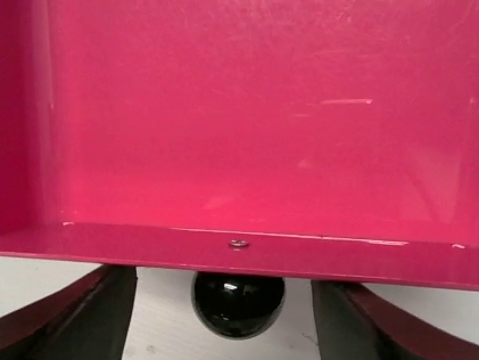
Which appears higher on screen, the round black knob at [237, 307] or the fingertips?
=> the fingertips
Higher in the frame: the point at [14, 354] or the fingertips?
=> the fingertips
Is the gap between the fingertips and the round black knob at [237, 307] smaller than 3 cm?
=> yep
